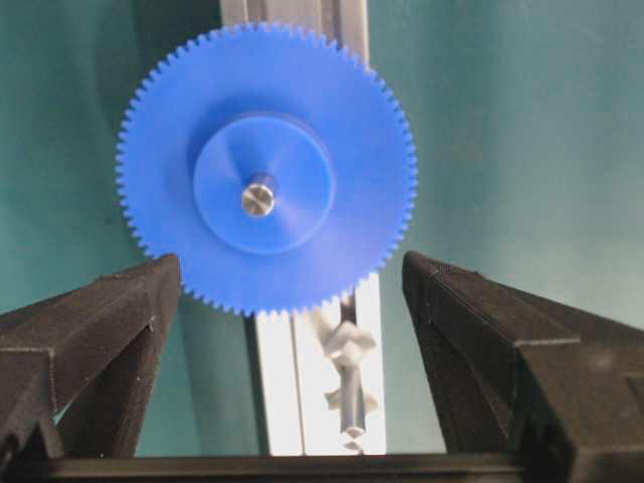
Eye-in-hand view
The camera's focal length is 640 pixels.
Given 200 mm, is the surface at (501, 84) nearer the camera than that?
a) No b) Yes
a)
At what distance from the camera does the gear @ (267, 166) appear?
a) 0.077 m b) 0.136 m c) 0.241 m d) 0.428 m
c)
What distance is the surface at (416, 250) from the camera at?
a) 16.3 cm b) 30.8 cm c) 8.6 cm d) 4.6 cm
b)
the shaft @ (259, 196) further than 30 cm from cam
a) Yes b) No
b)
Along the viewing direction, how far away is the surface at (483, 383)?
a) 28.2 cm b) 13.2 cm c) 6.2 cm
b)
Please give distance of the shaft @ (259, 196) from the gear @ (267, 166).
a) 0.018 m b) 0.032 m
a)
